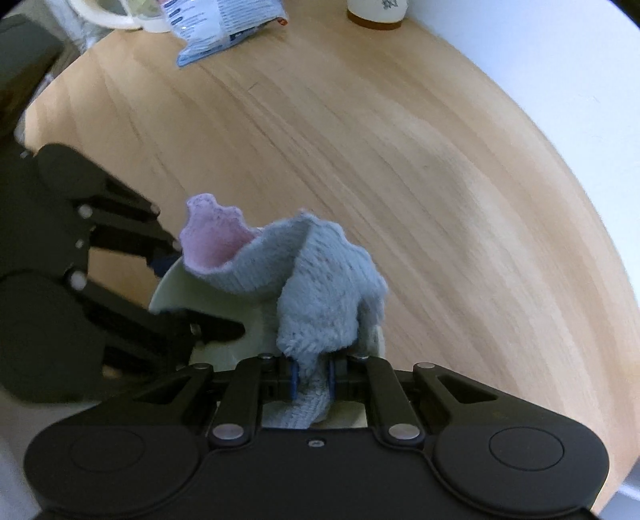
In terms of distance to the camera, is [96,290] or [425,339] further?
[425,339]

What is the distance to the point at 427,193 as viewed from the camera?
208 mm

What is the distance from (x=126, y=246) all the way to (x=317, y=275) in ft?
0.350

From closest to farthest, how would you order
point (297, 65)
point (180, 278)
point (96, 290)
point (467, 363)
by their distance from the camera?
point (96, 290), point (180, 278), point (467, 363), point (297, 65)

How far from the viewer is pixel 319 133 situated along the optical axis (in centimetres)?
21.7

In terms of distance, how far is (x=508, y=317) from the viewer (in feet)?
0.641

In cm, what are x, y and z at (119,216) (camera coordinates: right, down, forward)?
(-10.3, -3.1, 12.1)

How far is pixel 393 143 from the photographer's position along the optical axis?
0.214m

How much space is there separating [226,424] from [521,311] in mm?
227

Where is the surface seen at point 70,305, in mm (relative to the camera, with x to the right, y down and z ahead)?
(-94, 10, 80)

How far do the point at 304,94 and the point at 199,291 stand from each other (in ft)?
0.623

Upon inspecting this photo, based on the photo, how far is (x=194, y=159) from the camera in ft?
0.718

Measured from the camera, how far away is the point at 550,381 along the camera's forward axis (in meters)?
0.186

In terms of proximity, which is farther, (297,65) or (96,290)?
(297,65)

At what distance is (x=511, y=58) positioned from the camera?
0.175 meters

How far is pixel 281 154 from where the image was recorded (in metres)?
0.216

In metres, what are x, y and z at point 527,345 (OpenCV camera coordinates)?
(0.166, 0.055, 0.192)

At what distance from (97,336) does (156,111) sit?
252mm

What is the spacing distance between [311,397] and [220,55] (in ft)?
1.070

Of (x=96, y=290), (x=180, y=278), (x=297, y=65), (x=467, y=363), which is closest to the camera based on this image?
(x=96, y=290)

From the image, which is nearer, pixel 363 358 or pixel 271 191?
pixel 363 358

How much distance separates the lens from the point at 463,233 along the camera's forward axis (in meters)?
0.204

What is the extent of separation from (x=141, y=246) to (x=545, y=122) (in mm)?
345
